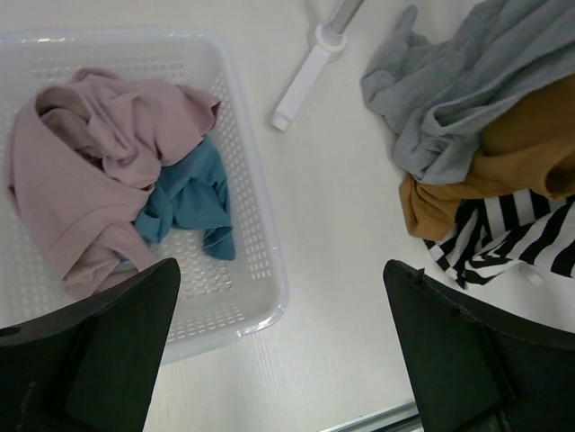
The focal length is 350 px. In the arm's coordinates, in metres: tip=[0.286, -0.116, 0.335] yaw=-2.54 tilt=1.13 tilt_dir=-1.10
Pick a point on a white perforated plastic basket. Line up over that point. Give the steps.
White perforated plastic basket: pixel (230, 301)
Going straight down, the gripper lands at: (217, 291)
Error right in the picture ≈ 0.015 m
Error up in the picture ≈ -0.012 m
Picture right, in the arm's axes = (cos(yaw), sin(yaw)) = (cos(-2.54), sin(-2.54)) = (-0.824, -0.566)
Picture up, in the arm's axes = (-sin(yaw), cos(yaw)) = (0.566, -0.824)
Move = error right × picture right + error up × picture up = 0.015 × (-0.824, -0.566) + (-0.012) × (0.566, -0.824) = (-0.019, 0.001) m
Goal = tip + move = (0.286, -0.116) + (-0.019, 0.001) = (0.267, -0.115) m
Length of the move = √((-0.019)² + 0.001²) = 0.019 m
Already lined up (within 0.02 m)? 0.019 < 0.02, so yes
